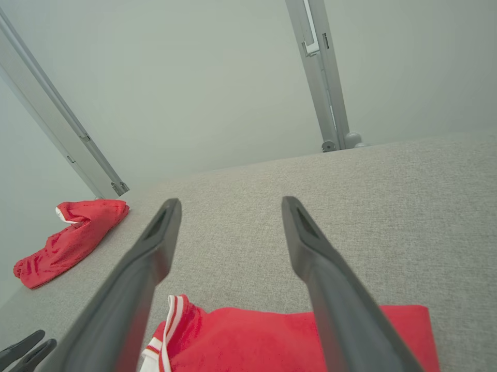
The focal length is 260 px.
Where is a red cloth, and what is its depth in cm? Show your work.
Location: (95, 216)
Edges: (22, 282), (103, 199)
Size in the image = √((103 - 22)² + (282 - 199)²) = 116 px
Real size ≈ 21.3 cm
Distance from the camera = focal length · real size / size in the image = 260 · 21.3 / 116 = 47.7 cm
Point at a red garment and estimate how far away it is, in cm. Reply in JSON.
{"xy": [231, 339], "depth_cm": 18.7}
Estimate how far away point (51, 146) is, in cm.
101.6
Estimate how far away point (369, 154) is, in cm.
36.9
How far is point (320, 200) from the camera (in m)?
0.31
